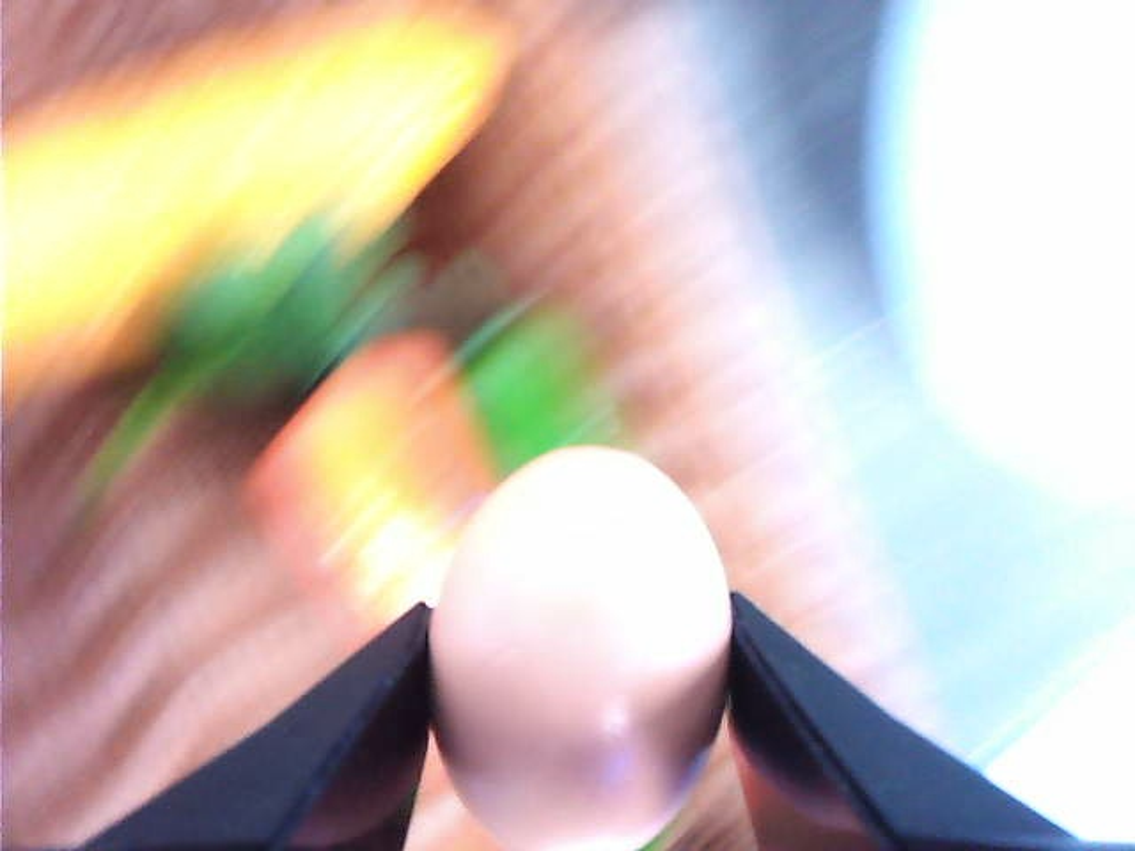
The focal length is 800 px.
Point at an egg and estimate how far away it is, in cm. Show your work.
Position in the image: (580, 621)
Edges: (431, 648), (726, 648)
Apparent size = 726 - 431 = 295 px
Real size ~ 3.8 cm
Depth = focal length * real size / apparent size = 800 * 3.8 / 295 = 10.3 cm
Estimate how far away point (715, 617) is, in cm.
10.5
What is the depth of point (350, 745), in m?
0.085
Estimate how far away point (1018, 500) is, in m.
0.289
